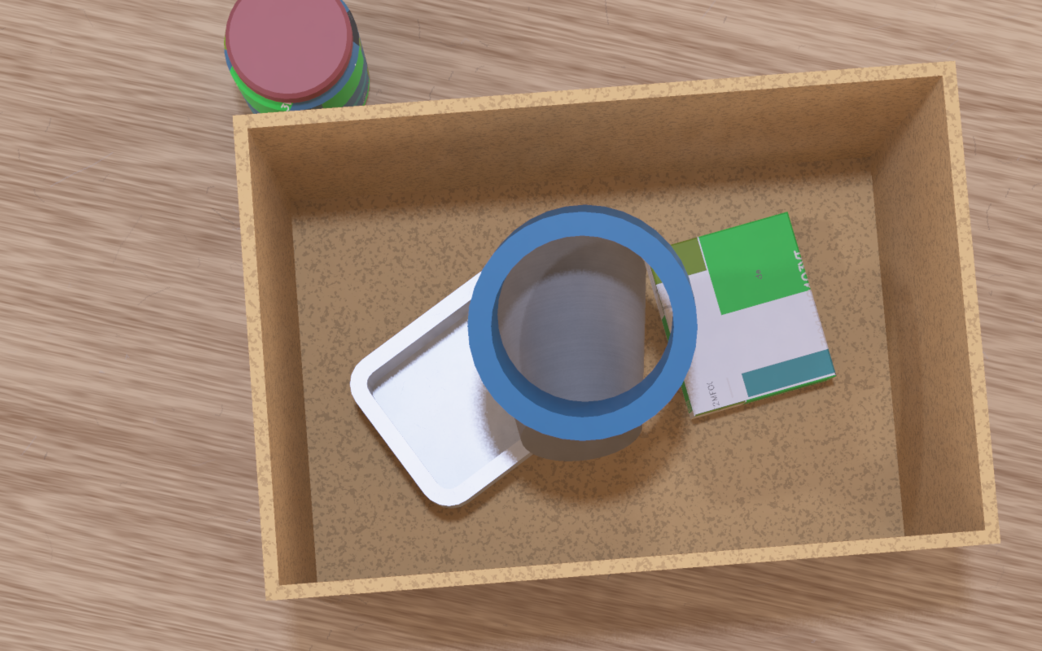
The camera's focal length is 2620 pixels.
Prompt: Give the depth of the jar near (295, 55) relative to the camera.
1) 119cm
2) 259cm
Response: 1) 119cm

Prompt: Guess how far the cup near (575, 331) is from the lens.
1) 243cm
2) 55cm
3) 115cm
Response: 3) 115cm

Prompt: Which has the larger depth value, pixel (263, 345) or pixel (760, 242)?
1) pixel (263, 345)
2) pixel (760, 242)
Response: 2) pixel (760, 242)

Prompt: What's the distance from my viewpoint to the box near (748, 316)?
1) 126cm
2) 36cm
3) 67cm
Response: 1) 126cm

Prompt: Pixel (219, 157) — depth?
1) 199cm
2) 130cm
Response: 2) 130cm

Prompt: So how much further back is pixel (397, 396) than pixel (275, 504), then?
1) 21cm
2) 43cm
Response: 1) 21cm

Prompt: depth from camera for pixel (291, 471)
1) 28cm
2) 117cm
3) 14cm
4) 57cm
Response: 2) 117cm

